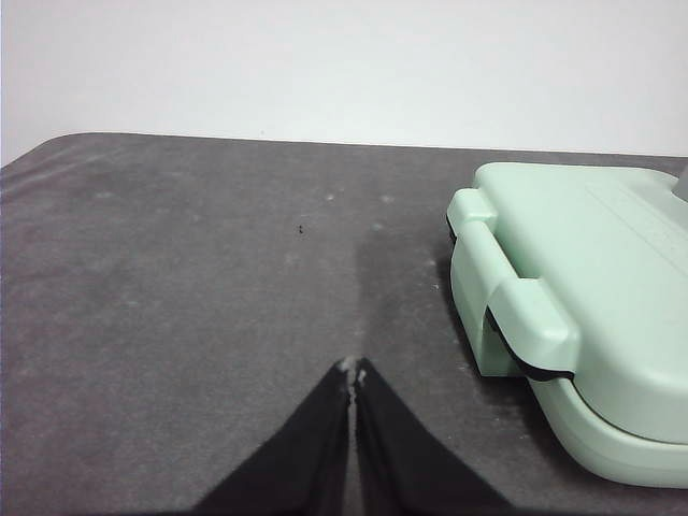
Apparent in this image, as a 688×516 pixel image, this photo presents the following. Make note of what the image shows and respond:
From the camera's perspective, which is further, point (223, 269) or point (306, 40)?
point (306, 40)

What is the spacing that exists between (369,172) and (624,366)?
44.1cm

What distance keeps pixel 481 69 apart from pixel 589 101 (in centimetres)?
16.7

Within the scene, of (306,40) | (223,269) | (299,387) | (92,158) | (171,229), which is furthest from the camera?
(306,40)

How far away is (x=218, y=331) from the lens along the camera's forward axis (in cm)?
33.0

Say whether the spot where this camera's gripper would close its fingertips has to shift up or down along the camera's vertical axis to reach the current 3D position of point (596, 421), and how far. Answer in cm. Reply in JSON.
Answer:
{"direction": "down", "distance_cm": 4.0}

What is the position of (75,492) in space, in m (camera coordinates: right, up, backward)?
(-0.128, -0.109, -0.227)

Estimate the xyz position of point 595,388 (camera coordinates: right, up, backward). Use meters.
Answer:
(0.104, -0.056, -0.210)

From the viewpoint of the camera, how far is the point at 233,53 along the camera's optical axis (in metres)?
0.64

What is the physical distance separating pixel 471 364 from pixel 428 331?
0.130ft

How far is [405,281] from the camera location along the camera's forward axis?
39.6cm

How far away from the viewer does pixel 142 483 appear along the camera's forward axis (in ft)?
0.77

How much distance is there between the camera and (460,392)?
0.29 metres

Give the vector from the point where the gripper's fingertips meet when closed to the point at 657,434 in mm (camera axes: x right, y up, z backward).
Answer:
(123, -42, -75)

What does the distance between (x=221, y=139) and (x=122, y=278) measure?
365 millimetres

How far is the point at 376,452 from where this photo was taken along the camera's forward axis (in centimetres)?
8.7

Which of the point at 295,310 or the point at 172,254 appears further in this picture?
the point at 172,254

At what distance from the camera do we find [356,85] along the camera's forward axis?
0.67 meters

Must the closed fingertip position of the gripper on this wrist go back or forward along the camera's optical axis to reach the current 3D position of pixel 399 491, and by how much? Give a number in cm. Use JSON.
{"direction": "back", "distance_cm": 5.3}

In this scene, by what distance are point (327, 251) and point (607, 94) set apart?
514 millimetres

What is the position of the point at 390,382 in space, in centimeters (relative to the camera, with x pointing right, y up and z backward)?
(2.4, -7.6, -29.8)

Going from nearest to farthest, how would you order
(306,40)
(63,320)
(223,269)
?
1. (63,320)
2. (223,269)
3. (306,40)

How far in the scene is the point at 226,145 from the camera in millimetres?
668

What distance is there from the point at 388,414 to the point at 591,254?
0.723ft

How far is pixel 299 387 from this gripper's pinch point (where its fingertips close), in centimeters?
17.6

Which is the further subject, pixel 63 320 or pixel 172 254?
pixel 172 254

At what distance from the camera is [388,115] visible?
69.2 centimetres
